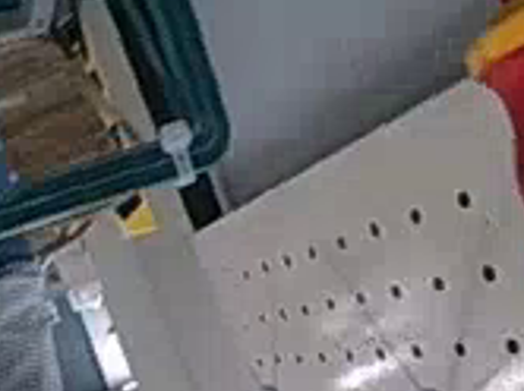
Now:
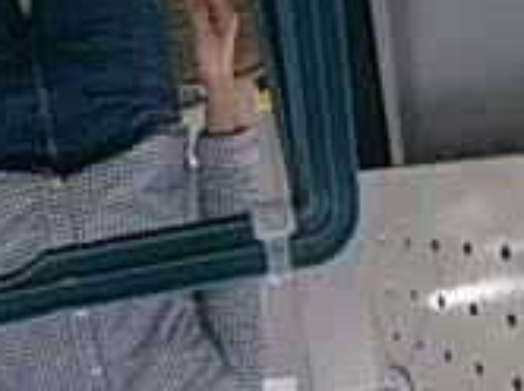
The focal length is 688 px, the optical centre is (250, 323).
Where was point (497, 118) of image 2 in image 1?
[289, 160]
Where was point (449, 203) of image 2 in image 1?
[267, 230]
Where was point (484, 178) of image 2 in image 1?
[283, 200]
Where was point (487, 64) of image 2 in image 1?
[272, 122]
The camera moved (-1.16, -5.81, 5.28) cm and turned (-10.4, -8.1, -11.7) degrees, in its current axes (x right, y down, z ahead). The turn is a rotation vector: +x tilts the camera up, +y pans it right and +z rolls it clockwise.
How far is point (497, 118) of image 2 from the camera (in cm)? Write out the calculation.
Match in image 1: (289, 160)
Lens distortion: small
With the camera's turn undone = (289, 160) rotated by (10.4, 8.1, 11.7) degrees = (442, 39)
Disparity in y = 39 − 118 = -79 px
Pixels from centre = 39 − 323 = -284 px
Depth = (focal length × move down − pixels from centre × move ahead) ÷ disparity = (688 × (-5.81) − (-284) × 5.28) ÷ (-79) = (-3997.28 − (-1499.52)) ÷ (-79) = -2497.76 ÷ (-79) = 31.6 cm
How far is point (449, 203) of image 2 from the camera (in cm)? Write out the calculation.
Match in image 1: (267, 230)
Lens distortion: small
With the camera's turn undone = (267, 230) rotated by (10.4, 8.1, 11.7) degrees = (401, 112)
Disparity in y = 112 − 203 = -91 px
Pixels from centre = 112 − 323 = -211 px
Depth = (focal length × move down − pixels from centre × move ahead) ÷ disparity = (688 × (-5.81) − (-211) × 5.28) ÷ (-91) = (-3997.28 − (-1114.08)) ÷ (-91) = -2883.2 ÷ (-91) = 31.7 cm
